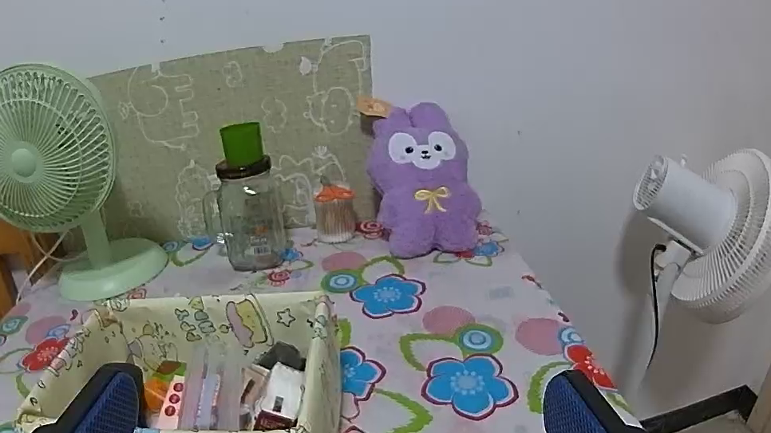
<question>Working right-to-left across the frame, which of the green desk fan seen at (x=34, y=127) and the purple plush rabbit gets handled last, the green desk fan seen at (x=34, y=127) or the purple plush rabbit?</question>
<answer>the green desk fan</answer>
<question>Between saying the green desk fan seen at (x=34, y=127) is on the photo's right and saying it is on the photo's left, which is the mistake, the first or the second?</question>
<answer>the first</answer>
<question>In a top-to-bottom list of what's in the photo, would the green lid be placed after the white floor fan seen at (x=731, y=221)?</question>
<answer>no</answer>
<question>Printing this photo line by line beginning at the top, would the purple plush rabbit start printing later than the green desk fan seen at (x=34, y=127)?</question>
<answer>yes</answer>
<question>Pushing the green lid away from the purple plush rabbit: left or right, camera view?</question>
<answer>left</answer>
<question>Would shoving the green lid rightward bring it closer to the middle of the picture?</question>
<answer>yes</answer>
